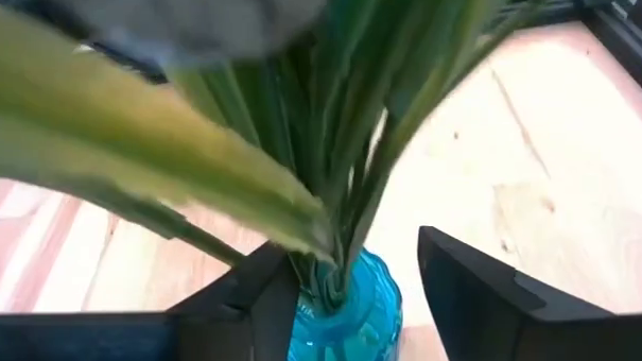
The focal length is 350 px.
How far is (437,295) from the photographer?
0.290 ft

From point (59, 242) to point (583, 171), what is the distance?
17.76 inches

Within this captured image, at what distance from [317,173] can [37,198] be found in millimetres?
402

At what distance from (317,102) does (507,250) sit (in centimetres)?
23.1

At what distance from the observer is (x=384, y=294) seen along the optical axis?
125 mm

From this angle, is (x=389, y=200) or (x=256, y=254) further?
(x=389, y=200)

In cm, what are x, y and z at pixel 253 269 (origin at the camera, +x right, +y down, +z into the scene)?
(-1.5, 1.9, 7.4)

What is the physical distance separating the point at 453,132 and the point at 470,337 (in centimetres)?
26.8

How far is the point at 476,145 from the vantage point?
0.30 meters

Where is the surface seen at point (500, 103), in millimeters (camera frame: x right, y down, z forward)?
(173, -74, 324)

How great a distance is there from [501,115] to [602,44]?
0.502 feet

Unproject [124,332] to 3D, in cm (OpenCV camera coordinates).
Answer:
(-2.0, 1.5, 3.4)

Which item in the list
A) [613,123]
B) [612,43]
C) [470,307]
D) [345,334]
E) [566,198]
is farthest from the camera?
[612,43]

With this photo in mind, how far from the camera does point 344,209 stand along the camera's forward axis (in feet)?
0.26

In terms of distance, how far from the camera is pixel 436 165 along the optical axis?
11.56 inches

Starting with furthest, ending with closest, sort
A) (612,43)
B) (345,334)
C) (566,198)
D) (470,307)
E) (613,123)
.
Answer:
(612,43), (613,123), (566,198), (345,334), (470,307)

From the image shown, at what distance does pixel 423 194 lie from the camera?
10.95 inches

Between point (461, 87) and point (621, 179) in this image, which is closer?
point (621, 179)

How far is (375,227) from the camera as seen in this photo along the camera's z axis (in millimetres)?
268

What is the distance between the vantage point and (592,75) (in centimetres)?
32.5

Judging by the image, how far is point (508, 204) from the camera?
10.25 inches

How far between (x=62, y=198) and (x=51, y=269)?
8.2 centimetres

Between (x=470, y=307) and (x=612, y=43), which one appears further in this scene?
(x=612, y=43)
